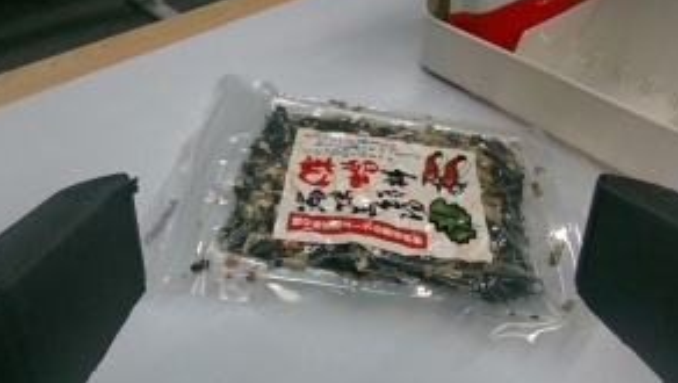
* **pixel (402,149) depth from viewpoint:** 33.5 centimeters
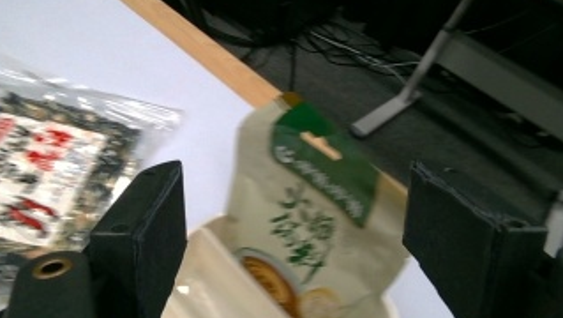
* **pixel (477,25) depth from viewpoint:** 169.0 centimeters
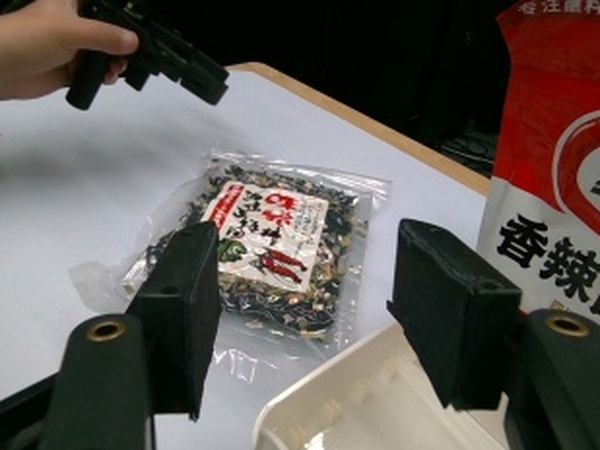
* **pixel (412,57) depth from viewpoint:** 154.0 centimeters
